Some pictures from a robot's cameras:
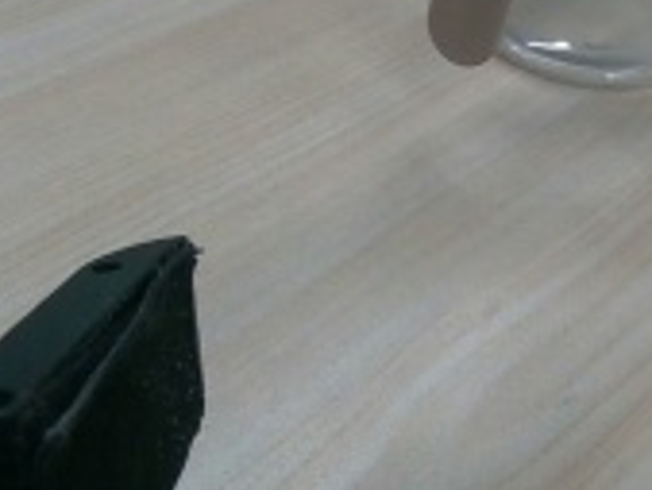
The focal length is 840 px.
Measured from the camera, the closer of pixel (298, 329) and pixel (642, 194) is pixel (298, 329).
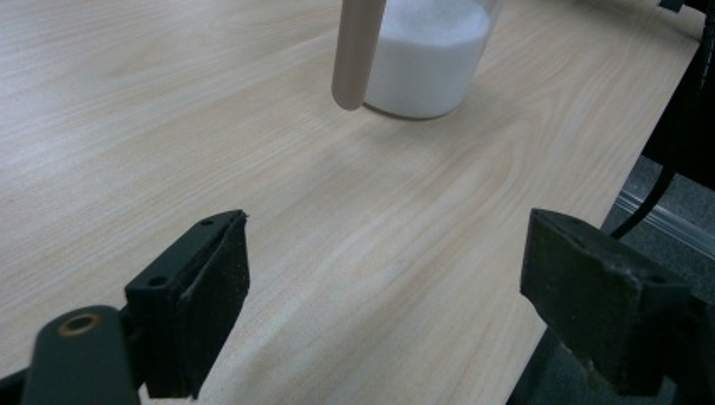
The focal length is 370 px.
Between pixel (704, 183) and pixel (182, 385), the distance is 157.2cm.
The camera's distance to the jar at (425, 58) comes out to 18.3cm.
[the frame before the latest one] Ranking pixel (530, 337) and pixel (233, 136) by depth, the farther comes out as pixel (233, 136).
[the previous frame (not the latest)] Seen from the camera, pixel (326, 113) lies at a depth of 20.2cm.
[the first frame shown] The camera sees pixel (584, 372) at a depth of 16.0cm.
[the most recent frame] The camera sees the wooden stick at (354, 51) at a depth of 15.3cm.
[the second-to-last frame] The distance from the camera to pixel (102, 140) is 19.1cm.
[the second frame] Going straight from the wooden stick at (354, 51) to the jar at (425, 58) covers 4.7cm.
